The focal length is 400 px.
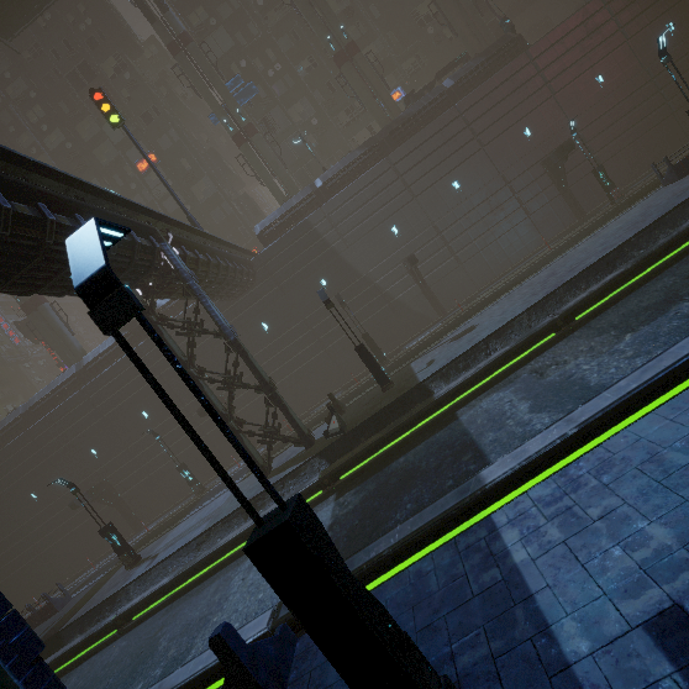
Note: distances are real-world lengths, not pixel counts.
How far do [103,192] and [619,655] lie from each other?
16939mm

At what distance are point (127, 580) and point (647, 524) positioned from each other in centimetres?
2097

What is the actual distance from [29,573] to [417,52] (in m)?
59.6

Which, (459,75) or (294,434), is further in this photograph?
(459,75)

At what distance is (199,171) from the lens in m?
41.4

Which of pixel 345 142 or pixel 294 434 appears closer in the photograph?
pixel 294 434

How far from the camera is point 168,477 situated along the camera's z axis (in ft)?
108

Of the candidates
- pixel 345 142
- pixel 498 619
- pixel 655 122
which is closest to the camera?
pixel 498 619

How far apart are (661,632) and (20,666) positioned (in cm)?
691

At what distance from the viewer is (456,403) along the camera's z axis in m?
13.6

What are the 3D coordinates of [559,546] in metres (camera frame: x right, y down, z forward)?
(2.49, 2.33, 4.45)

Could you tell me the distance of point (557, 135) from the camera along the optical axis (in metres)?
27.6

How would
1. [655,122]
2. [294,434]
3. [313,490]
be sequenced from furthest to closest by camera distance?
1. [655,122]
2. [294,434]
3. [313,490]

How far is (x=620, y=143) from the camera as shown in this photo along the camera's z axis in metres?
27.3

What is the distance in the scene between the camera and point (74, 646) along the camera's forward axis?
15847 millimetres

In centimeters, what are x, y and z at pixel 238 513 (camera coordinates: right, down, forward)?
(-438, 706, 1679)

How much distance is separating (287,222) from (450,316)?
46.9ft

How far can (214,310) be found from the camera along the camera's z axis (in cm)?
1778

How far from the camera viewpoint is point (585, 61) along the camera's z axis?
27.0 meters

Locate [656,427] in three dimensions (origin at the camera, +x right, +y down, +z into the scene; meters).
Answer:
(4.15, 1.11, 5.06)

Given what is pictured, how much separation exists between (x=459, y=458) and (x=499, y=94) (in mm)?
28286

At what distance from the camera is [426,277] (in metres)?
29.4

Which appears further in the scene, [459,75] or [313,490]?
[459,75]
